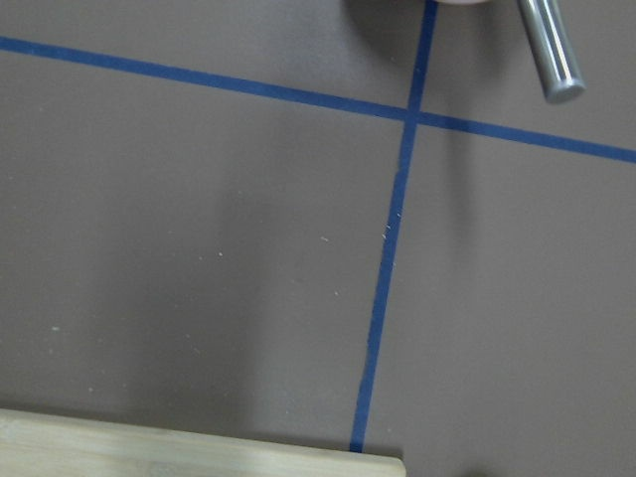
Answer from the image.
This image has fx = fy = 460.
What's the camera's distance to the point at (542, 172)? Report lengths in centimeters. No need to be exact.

36 cm

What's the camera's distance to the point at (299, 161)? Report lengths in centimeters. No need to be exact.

35 cm

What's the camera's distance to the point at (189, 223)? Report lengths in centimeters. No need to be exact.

34 cm

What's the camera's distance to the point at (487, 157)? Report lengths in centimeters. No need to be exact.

35 cm

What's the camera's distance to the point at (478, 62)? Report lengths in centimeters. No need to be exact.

36 cm

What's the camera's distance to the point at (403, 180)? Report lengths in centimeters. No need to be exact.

35 cm

